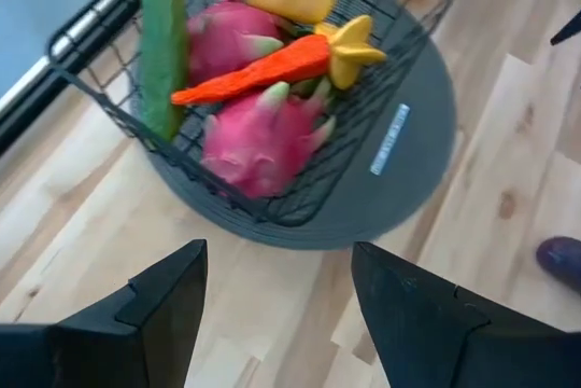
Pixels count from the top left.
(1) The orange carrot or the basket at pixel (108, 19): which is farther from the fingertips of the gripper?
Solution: basket
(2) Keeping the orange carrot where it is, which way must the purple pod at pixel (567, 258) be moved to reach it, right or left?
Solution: left
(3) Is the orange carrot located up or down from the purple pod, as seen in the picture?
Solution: up
